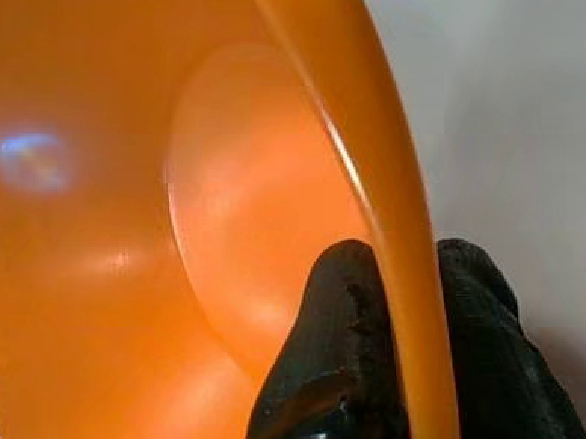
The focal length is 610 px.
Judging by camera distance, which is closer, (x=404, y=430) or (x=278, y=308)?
(x=404, y=430)

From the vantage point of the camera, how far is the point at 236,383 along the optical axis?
17.8 cm

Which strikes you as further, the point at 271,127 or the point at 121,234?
the point at 121,234

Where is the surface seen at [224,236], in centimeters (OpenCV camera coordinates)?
(-1.8, 0.4, 16.5)

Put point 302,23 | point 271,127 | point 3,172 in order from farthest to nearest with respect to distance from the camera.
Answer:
point 3,172 → point 271,127 → point 302,23

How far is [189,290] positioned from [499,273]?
0.119 meters

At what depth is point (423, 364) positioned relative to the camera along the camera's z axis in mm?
57

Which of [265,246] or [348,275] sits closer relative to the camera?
[348,275]

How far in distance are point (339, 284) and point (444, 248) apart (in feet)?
0.061

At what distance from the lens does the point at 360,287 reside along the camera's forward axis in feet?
0.236

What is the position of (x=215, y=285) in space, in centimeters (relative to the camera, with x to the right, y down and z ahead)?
(-2.2, 1.9, 17.6)

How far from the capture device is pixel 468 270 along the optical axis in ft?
0.256

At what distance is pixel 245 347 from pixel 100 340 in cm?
4.6

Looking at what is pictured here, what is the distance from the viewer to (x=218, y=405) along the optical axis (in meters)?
0.177

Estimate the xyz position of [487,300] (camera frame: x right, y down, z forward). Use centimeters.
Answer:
(2.3, 1.0, 7.1)

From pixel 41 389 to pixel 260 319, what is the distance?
7.3 cm

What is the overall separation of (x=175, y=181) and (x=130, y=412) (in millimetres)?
69

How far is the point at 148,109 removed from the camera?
0.162 m

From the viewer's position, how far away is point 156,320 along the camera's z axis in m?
0.187

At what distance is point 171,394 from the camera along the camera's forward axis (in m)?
0.182

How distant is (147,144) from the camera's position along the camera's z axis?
0.170 meters

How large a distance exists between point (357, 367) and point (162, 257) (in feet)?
0.426

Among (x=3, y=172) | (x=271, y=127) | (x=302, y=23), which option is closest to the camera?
(x=302, y=23)
